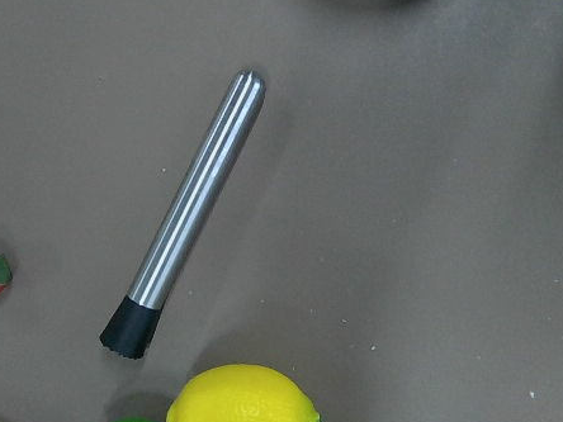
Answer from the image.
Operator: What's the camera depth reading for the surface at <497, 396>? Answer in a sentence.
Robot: From the lens, the surface at <497, 396> is about 37.3 cm away.
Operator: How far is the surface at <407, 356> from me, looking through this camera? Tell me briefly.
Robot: The surface at <407, 356> is at a depth of 38.2 cm.
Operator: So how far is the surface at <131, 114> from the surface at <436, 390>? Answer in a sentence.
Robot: The 3D distance between the surface at <131, 114> and the surface at <436, 390> comes to 27.7 cm.
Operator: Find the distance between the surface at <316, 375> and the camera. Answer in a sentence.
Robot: From the look of it, the surface at <316, 375> is 38.9 cm from the camera.
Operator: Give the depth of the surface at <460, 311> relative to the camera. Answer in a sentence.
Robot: In this image, the depth of the surface at <460, 311> is roughly 37.8 cm.
